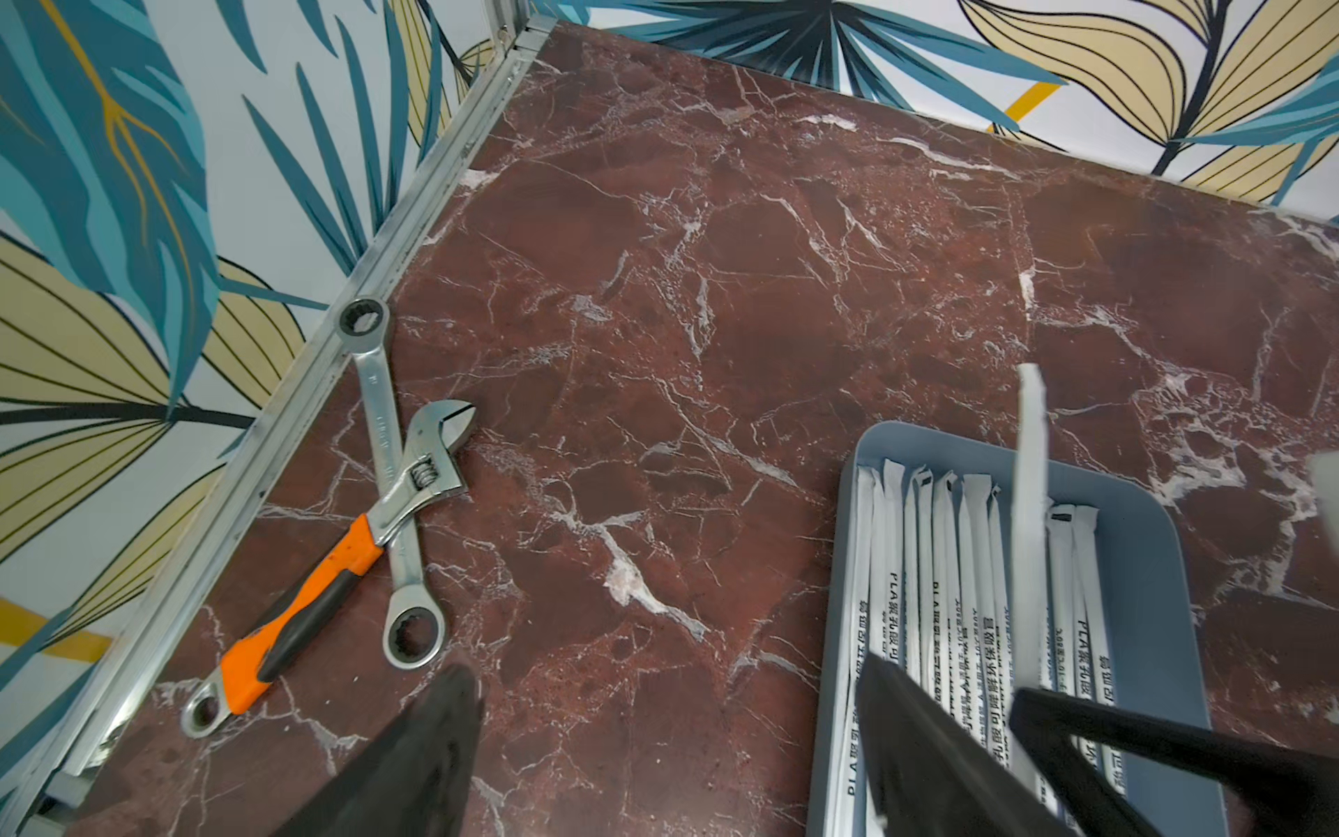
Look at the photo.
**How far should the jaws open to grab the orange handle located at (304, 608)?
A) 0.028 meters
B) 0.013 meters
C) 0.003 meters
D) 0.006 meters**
A

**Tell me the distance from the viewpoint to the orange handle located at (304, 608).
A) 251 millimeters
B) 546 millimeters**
A

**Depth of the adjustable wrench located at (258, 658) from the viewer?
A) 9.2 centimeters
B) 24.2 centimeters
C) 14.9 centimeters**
B

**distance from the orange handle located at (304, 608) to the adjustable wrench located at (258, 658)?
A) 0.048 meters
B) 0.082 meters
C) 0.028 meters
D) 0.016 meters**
C

